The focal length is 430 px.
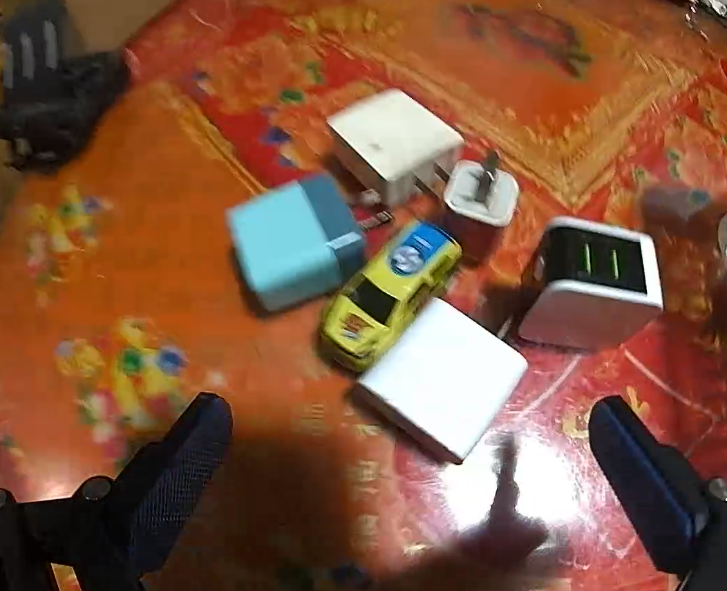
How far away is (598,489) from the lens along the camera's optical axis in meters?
0.138

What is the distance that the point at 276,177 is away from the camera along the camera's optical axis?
212 mm

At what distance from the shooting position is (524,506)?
138mm

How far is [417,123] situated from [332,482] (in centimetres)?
16.1

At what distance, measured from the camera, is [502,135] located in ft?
0.737

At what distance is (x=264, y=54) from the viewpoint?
269mm

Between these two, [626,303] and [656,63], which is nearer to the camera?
[626,303]

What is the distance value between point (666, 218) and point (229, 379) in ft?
0.792

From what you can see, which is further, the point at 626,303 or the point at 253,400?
the point at 253,400

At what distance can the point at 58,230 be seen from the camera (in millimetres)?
203

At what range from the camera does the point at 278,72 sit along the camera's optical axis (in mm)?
257

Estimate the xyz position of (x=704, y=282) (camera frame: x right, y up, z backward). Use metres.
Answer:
(0.183, 0.005, -0.176)

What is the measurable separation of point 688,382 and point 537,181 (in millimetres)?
131

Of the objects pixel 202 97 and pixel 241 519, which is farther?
pixel 202 97

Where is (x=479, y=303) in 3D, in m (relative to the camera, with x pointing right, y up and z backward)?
(0.050, -0.004, -0.177)

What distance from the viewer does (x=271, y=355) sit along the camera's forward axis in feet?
0.555

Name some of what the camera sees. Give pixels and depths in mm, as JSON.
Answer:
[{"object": "black-and-white charger", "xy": [596, 280], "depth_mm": 123}, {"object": "yellow toy car", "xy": [389, 297], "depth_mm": 149}, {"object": "large white charger", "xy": [394, 146], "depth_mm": 183}, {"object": "small white plug", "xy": [482, 194], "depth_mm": 158}, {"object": "light blue charger", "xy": [291, 247], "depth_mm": 154}, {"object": "flat white block", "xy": [439, 378], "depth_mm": 132}]

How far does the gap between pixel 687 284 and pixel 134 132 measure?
0.344 metres
